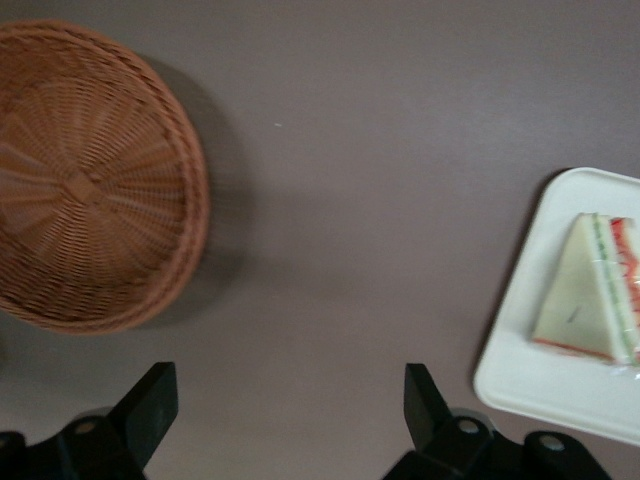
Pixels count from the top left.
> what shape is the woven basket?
it's round
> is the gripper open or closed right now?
the gripper is open, with its two fingers well apart.
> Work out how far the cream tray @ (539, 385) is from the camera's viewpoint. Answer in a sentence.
Its depth is about 41.4 centimeters.
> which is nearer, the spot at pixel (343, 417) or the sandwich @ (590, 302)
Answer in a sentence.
The sandwich @ (590, 302) is closer.
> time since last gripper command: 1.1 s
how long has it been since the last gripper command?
1.1 s
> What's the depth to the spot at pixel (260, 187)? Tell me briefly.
39.7 centimeters or so.
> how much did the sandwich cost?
can't tell from the photo
